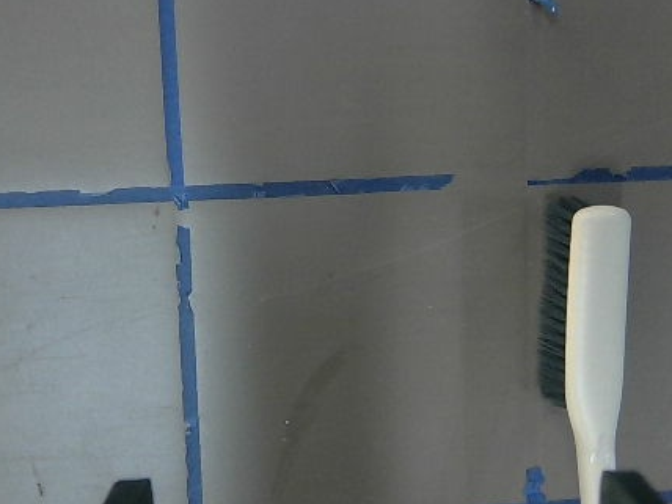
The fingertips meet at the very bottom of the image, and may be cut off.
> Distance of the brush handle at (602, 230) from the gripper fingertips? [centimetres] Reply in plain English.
The brush handle at (602, 230) sits 34.9 centimetres from the gripper's fingertips.
